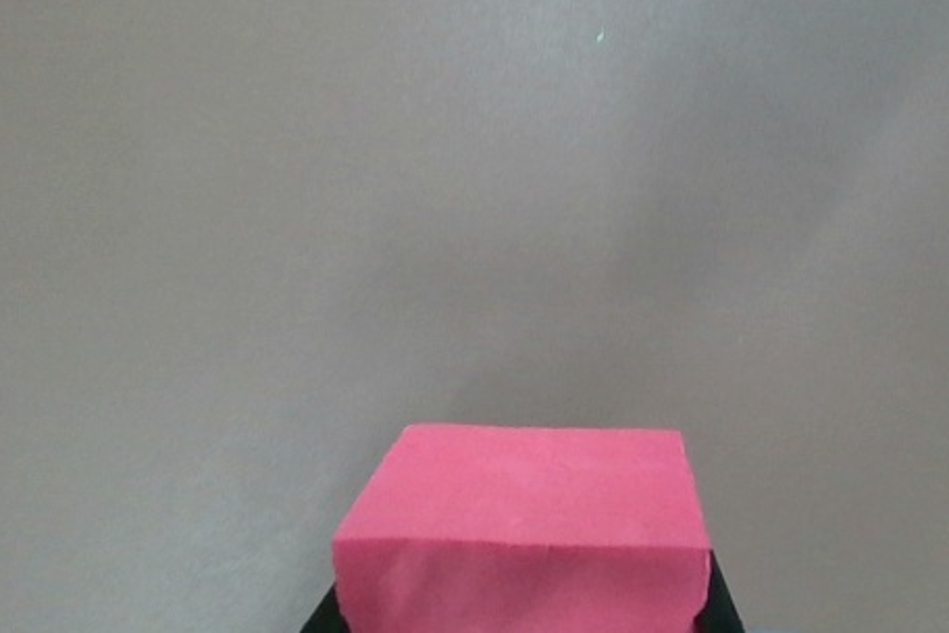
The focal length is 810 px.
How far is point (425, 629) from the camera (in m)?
0.126
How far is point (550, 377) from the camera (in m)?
0.327
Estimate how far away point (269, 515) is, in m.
0.333
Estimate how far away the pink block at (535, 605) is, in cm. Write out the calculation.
Real size ≈ 5.7 cm
Edges: (342, 605), (702, 605)
Size in pixels = 702 - 342 = 360 px
Depth = focal length × real size / size in pixels = 810 × 5.7 / 360 = 12.8 cm
